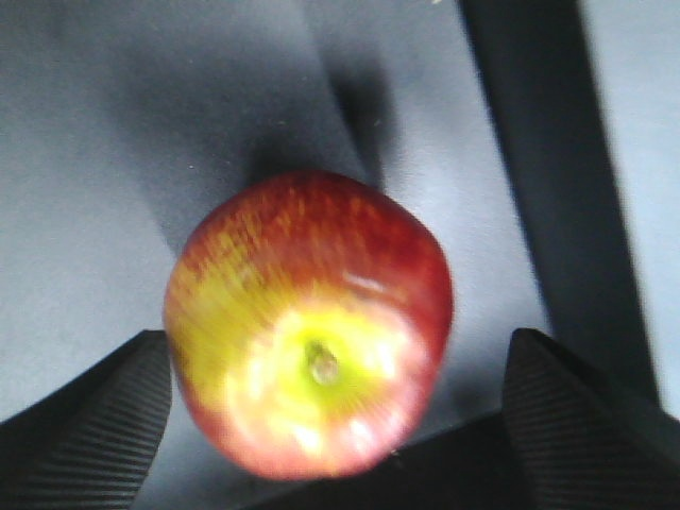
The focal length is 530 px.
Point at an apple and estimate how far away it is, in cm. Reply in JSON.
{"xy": [308, 313], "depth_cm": 11.0}
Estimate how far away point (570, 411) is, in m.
0.094
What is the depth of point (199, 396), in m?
0.119
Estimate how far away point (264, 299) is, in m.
0.111
